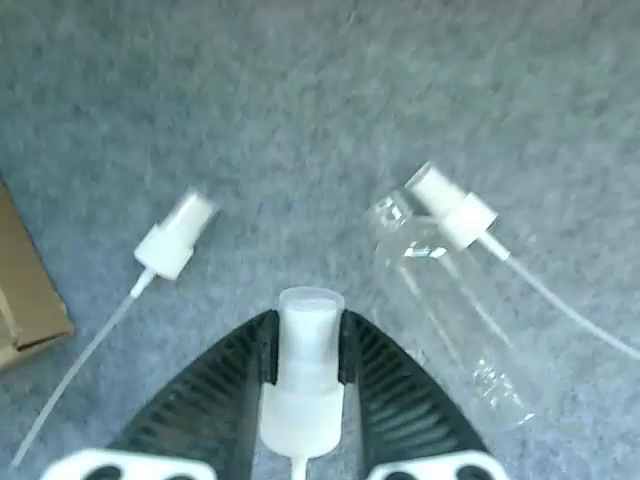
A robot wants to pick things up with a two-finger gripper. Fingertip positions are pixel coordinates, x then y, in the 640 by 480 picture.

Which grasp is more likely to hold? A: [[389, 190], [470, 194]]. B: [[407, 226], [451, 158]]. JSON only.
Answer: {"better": "B", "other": "finger_hits_object"}

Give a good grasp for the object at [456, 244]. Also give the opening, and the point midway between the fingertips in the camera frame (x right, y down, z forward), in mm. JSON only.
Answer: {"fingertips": [[413, 239], [472, 172]], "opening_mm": 43, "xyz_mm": [54, -16, 218]}

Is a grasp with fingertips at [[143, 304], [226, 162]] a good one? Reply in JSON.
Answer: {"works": true}

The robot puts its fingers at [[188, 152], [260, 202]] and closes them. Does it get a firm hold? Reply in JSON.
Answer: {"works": false, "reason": "misses"}

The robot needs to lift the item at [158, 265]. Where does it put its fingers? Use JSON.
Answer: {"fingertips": [[149, 207], [220, 258]]}

